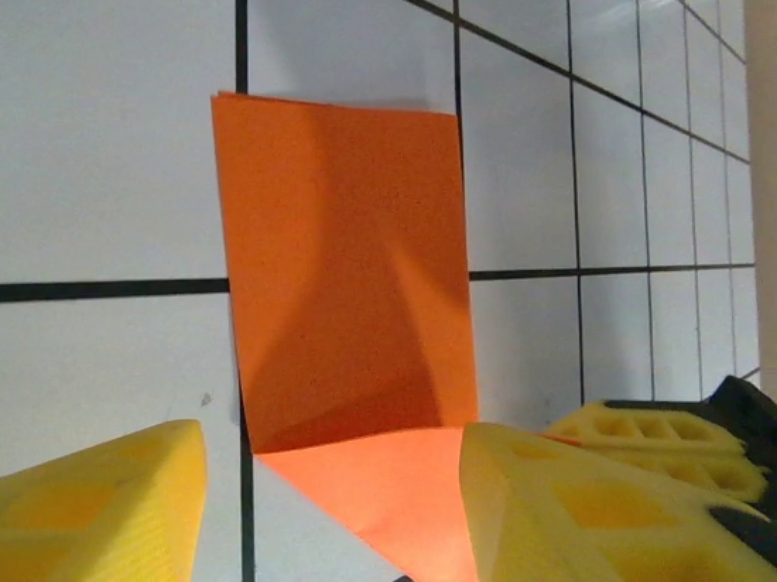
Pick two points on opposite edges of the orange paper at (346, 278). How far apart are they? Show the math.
Physical size: about 13.3 cm
Edges: (334, 107), (365, 539)
Size in pixels = sqrt((365 - 334)^2 + (539 - 107)^2) = 433 px
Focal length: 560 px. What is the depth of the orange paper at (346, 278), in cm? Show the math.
Depth = focal length * physical size / size in pixels = 560 * 13.3 / 433 = 17.2 cm
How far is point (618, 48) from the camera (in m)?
0.329
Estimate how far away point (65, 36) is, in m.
0.119
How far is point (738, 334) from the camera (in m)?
0.487
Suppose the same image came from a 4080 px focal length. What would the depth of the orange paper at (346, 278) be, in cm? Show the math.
Depth = focal length * physical size / size in pixels = 4080 * 13.3 / 433 = 125.3 cm
